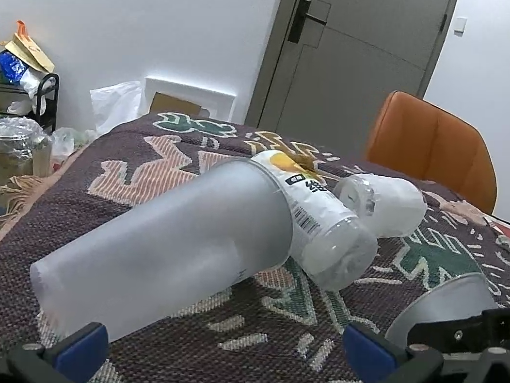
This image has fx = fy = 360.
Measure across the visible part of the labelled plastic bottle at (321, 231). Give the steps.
Physical span ≈ 13.4 cm
Edge pixels: (254, 156), (360, 276)
Apparent span = √((360 - 254)² + (276 - 156)²) = 160 px
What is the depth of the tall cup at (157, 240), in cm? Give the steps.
Physical span ≈ 6.4 cm
Edge pixels: (141, 204), (188, 306)
Apparent span = √((188 - 141)² + (306 - 204)²) = 112 px
Depth = focal length × physical span / apparent span = 360 × 6.4 / 112 = 20.6 cm
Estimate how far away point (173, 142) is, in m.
0.44
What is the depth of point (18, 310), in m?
0.18
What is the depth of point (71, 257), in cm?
16.0
